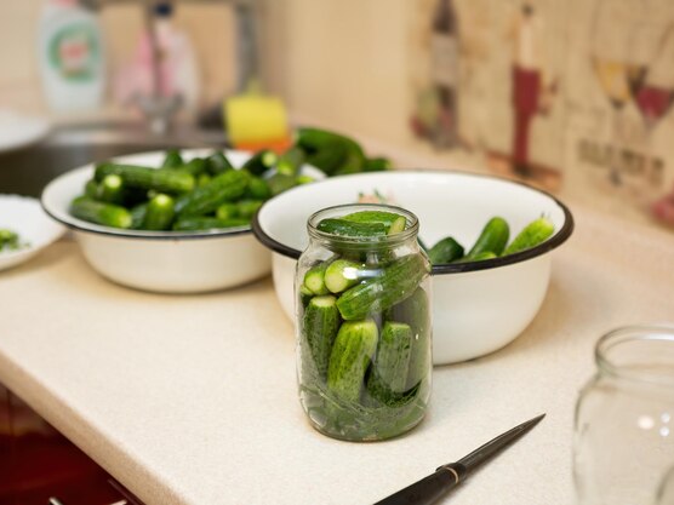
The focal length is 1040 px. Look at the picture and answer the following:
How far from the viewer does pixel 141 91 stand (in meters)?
2.19

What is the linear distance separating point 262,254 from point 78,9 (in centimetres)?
111

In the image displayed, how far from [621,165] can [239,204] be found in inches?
20.9

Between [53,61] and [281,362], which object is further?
[53,61]

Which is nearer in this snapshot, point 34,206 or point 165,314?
point 165,314

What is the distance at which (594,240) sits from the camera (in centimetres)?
139

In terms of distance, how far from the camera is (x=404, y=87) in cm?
181

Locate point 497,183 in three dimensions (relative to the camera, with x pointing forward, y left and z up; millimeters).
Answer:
(1243, -193, 83)

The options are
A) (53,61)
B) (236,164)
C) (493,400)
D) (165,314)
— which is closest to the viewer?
(493,400)

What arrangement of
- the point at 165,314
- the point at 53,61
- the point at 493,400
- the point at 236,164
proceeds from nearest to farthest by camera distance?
the point at 493,400
the point at 165,314
the point at 236,164
the point at 53,61

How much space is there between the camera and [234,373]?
42.8 inches

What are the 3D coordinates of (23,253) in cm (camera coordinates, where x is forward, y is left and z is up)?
(136, 41, 0)

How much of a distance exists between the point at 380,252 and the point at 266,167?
0.55 m

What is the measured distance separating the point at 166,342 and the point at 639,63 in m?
0.71

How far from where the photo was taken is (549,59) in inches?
59.2

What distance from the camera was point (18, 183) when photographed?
2026 mm

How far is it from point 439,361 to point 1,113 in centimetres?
132

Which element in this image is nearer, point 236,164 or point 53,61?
point 236,164

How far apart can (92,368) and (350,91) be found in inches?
40.0

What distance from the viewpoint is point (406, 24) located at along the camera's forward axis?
177 centimetres

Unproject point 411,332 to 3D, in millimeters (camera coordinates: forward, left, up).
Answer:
(901, -65, -69)

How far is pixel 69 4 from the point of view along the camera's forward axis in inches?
84.6

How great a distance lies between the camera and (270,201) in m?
1.19
